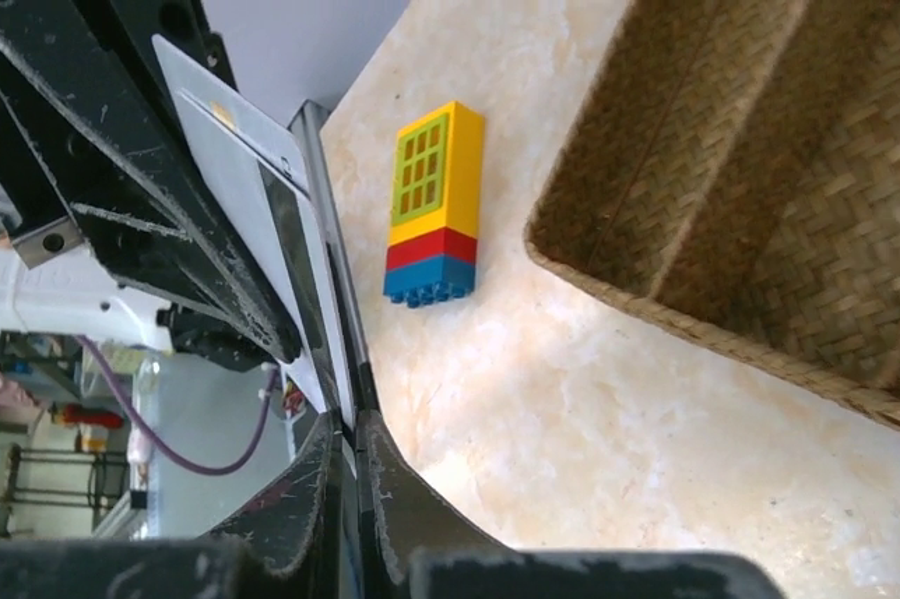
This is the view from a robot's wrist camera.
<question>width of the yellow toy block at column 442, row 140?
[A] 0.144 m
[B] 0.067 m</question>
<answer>[B] 0.067 m</answer>
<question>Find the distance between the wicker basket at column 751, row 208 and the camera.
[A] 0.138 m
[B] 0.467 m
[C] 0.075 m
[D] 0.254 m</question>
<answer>[D] 0.254 m</answer>
